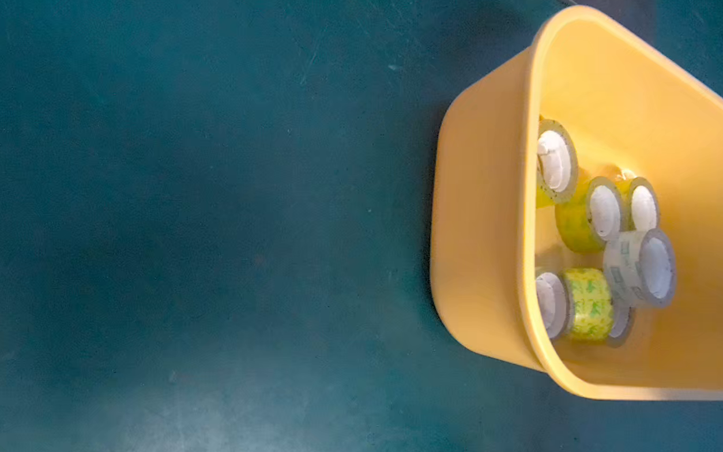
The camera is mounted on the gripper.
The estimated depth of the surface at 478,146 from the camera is 7.5 in.
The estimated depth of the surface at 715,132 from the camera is 11.4 in.
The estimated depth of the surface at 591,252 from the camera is 11.1 in.
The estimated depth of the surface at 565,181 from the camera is 10.1 in.
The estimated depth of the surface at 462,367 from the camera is 8.8 in.
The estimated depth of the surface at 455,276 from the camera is 7.5 in.
